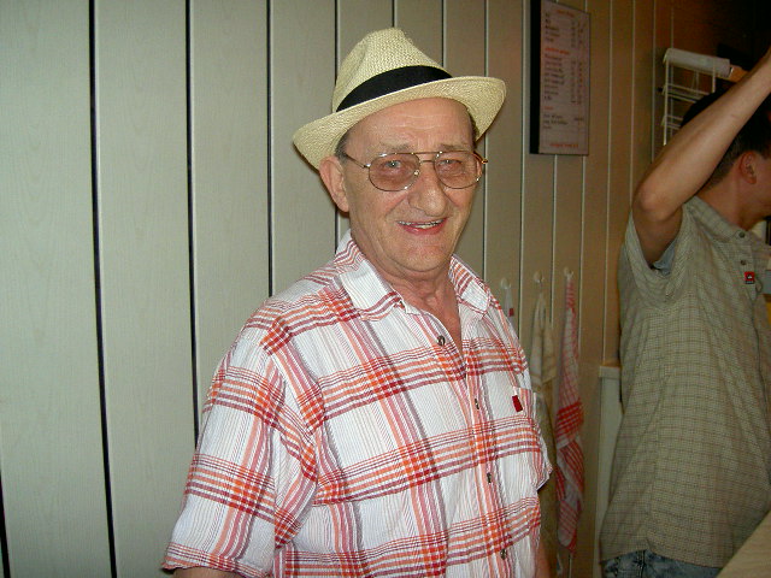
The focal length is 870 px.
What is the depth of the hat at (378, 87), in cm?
105.5
